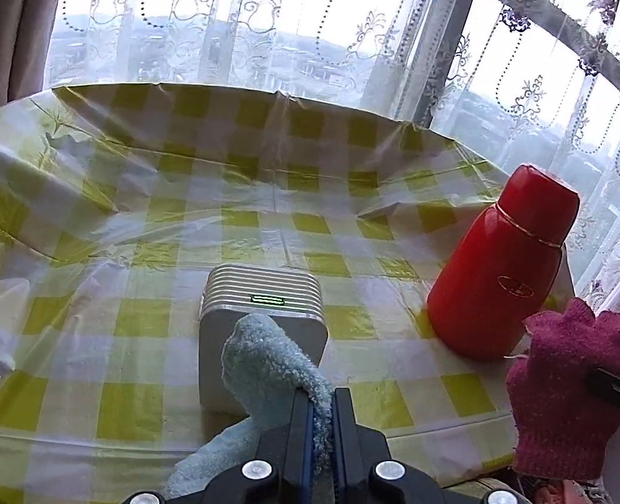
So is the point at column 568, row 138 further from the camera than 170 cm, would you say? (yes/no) no
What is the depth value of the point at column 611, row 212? 87.7 cm
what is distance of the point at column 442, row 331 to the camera 41.8 cm
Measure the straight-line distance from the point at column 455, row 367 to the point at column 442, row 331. 5.0 cm
